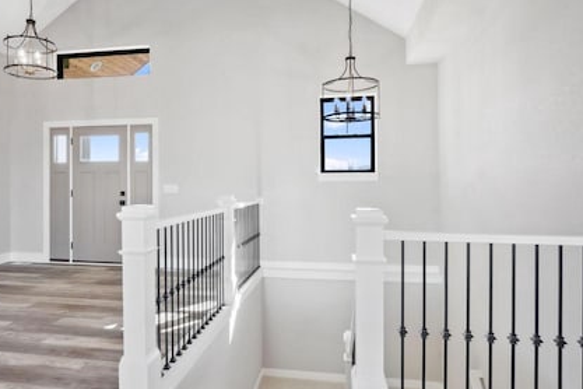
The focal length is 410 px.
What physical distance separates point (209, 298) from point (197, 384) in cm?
93

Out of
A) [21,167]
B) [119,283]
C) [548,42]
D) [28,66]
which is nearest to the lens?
[548,42]

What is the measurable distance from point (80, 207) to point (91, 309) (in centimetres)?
234

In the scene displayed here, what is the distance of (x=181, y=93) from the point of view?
530cm

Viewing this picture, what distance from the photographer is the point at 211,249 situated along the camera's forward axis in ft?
12.0

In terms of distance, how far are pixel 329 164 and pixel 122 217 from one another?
11.2 feet

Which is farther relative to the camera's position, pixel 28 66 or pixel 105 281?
pixel 105 281

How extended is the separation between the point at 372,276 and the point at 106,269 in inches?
172

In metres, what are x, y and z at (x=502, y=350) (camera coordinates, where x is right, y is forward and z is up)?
(1.54, 3.13, -1.14)

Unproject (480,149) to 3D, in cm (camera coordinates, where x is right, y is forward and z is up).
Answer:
(157, 353, 38)

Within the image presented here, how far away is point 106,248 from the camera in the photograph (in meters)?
5.49

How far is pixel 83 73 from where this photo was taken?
5.47m

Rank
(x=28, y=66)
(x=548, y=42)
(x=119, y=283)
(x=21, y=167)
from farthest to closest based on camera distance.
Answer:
(x=21, y=167) > (x=119, y=283) > (x=28, y=66) > (x=548, y=42)

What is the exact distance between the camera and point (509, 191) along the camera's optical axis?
9.69 feet

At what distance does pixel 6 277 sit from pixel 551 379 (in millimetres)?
5359

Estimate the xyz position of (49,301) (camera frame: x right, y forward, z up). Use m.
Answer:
(-2.32, 3.84, -1.02)

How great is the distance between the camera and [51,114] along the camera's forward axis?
216 inches

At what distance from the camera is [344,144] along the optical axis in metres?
5.24

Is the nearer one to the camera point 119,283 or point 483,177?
point 483,177

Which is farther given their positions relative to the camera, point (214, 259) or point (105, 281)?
point (105, 281)

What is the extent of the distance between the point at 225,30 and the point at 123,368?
4.36 metres

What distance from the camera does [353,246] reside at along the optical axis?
5.17m

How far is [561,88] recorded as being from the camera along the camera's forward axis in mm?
2270
